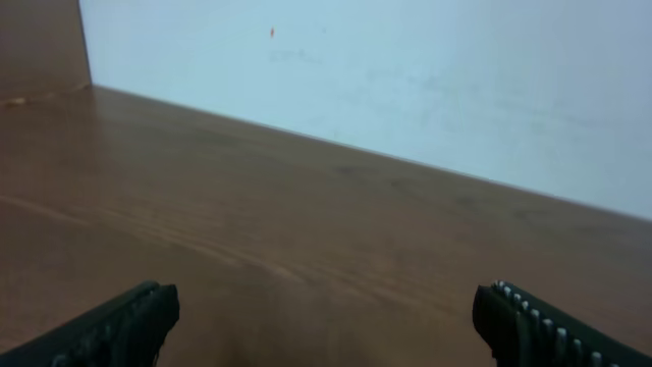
Is distance camera to point x=126, y=283 smaller than 100 mm?
Answer: no
What's the straight distance from point x=95, y=52 over to point x=137, y=38 (mm)? Number only.
Answer: 98
Who's closer to the camera, point x=96, y=297 or point x=95, y=52?
Answer: point x=96, y=297
